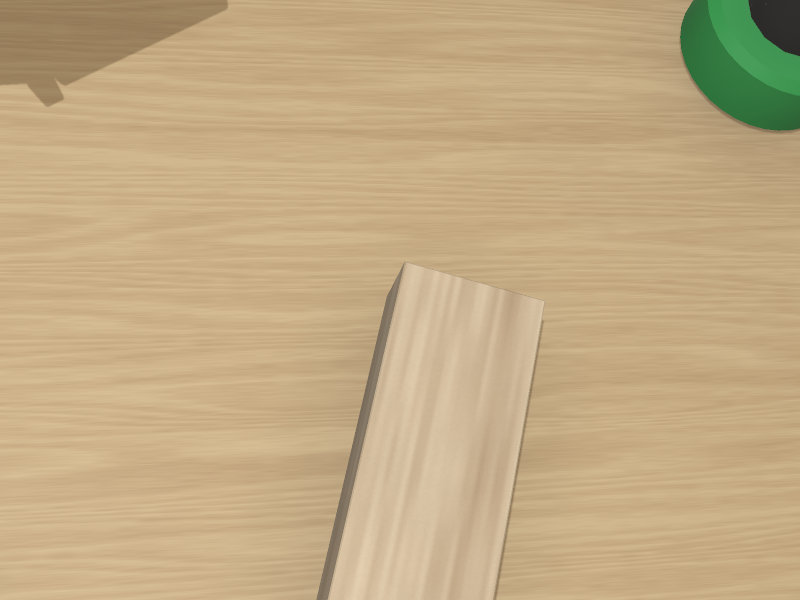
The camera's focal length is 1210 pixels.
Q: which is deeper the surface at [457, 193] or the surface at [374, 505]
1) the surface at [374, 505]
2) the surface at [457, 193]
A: 2
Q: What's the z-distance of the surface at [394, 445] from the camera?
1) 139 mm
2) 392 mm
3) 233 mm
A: 2
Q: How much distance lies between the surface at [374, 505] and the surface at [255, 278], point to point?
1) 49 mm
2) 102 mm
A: 2
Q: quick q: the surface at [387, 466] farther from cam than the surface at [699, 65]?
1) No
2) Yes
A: 1
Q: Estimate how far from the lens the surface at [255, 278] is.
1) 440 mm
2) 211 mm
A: 1
